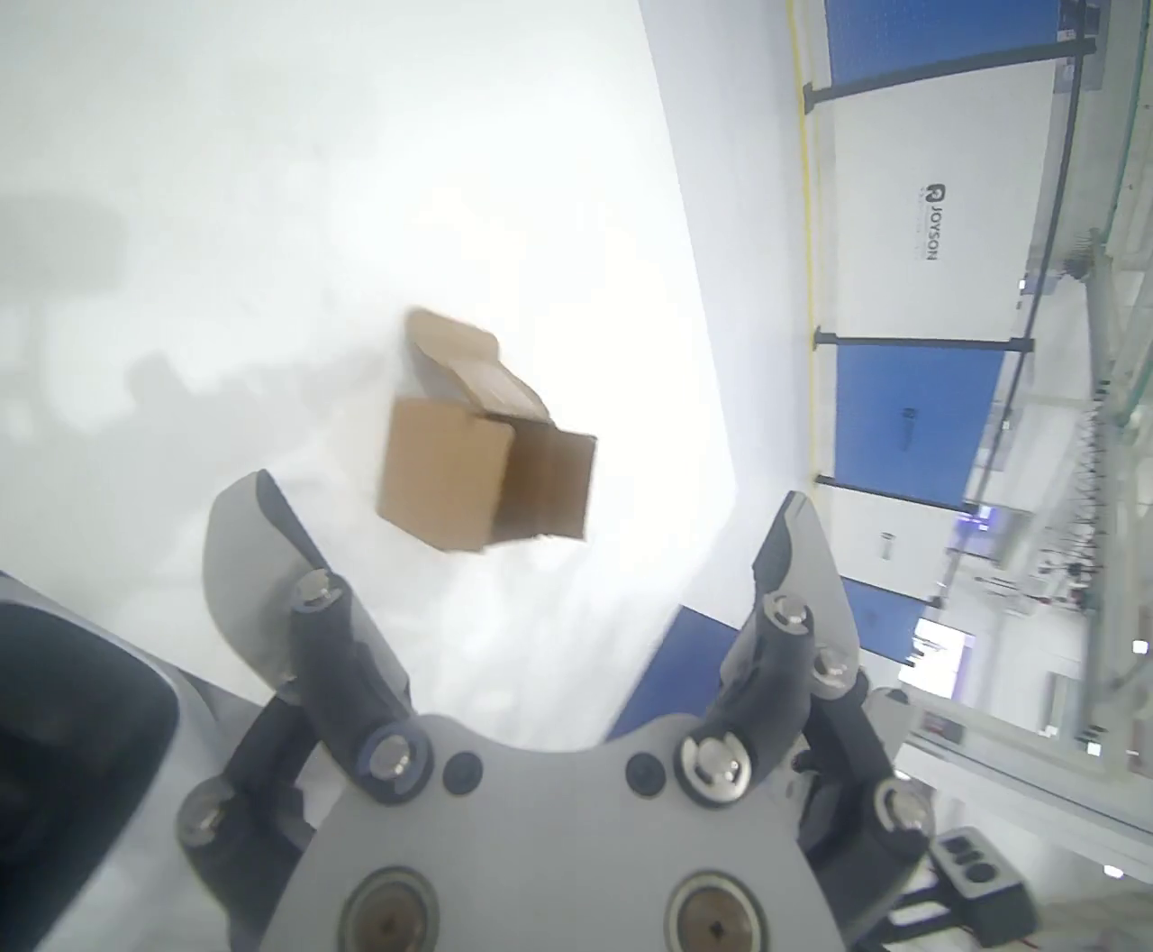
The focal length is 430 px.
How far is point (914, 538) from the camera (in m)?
3.66
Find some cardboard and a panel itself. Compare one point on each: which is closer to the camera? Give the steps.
Cardboard: pixel (482, 467), depth ≈ 24.5 cm
Panel itself: pixel (911, 407), depth ≈ 299.5 cm
Depths: 24.5 < 299.5
Answer: cardboard
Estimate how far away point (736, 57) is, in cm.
168.6
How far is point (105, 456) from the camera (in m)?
0.19
